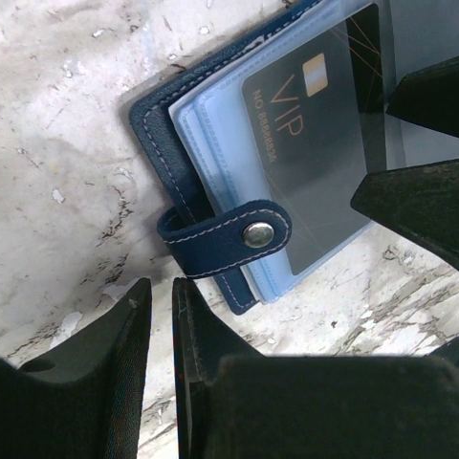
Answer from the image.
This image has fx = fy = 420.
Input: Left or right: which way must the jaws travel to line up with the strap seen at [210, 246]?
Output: right
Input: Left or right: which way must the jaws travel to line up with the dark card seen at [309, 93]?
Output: right
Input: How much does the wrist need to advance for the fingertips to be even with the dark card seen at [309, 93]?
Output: approximately 36 millimetres
